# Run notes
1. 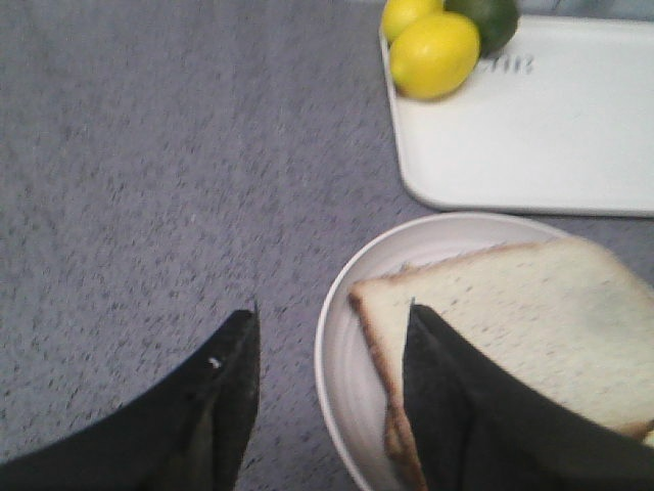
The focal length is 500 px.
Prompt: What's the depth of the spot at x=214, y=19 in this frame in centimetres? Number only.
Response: 51.1

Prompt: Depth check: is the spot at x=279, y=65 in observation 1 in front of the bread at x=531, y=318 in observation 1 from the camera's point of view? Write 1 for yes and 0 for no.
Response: 0

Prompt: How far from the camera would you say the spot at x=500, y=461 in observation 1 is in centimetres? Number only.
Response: 6.8

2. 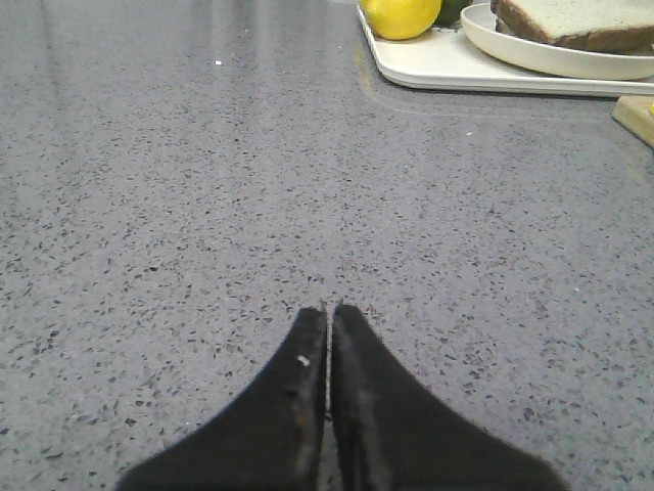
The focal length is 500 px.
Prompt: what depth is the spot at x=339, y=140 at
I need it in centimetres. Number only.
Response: 30.9

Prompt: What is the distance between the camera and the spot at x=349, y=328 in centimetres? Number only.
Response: 10.5

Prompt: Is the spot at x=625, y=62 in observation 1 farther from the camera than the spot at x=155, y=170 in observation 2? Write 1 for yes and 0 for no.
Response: 1

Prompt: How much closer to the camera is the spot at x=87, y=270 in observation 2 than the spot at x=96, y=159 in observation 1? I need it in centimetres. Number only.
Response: 17.7

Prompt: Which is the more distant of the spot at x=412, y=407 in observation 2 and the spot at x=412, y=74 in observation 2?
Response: spot at x=412, y=74 in observation 2

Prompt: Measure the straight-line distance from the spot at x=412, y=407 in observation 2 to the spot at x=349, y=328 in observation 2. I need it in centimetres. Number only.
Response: 3.1

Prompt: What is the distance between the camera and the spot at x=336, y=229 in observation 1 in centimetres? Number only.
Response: 34.2

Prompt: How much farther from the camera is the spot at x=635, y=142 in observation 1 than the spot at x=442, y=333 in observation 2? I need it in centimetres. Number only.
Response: 23.1

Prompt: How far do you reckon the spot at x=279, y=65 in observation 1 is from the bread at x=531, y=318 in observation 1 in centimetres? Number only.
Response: 32.4

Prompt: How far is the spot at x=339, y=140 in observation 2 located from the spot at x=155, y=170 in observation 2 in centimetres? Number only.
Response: 11.0

